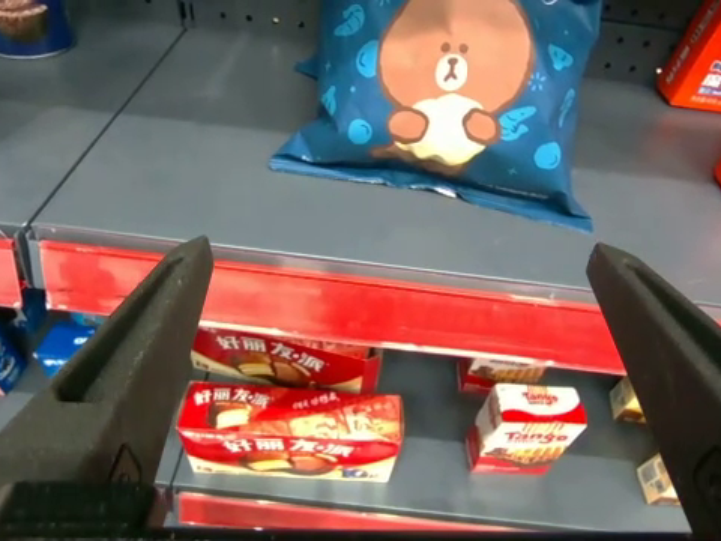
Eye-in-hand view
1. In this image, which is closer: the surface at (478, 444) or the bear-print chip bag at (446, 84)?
the bear-print chip bag at (446, 84)
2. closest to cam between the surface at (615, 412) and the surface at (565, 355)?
the surface at (565, 355)
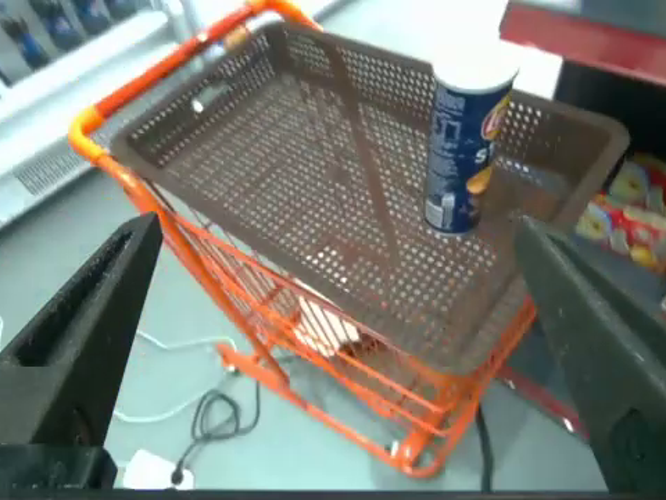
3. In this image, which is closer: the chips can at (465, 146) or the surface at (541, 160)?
the chips can at (465, 146)
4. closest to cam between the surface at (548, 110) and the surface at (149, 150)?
the surface at (548, 110)
